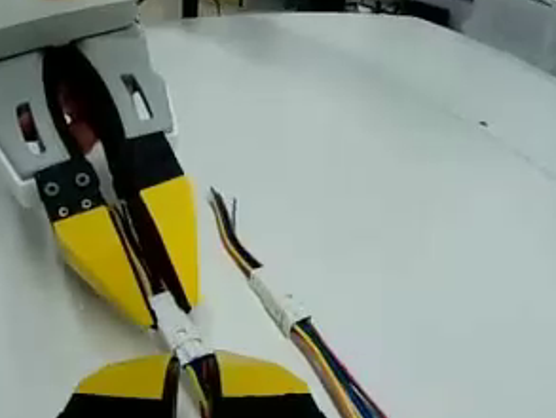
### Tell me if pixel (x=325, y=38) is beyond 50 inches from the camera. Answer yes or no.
no

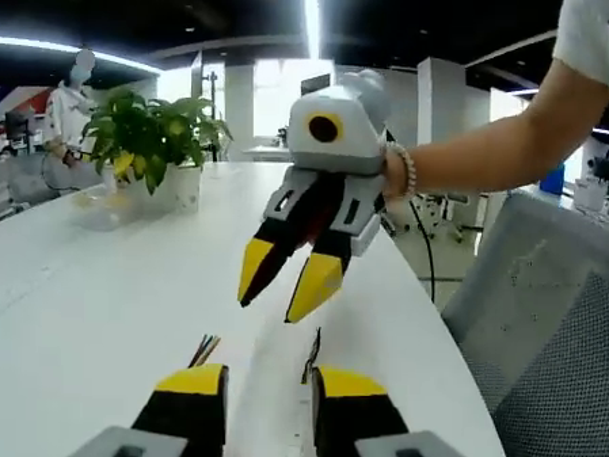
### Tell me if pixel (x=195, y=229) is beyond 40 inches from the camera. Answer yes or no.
no

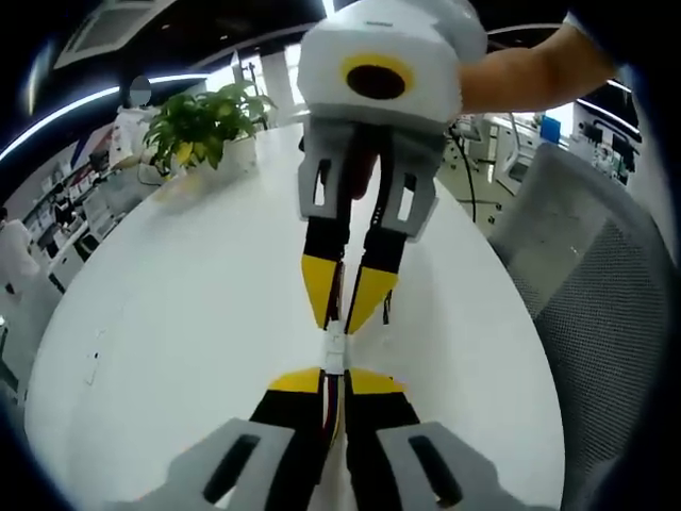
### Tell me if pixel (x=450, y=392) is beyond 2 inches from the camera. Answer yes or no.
yes

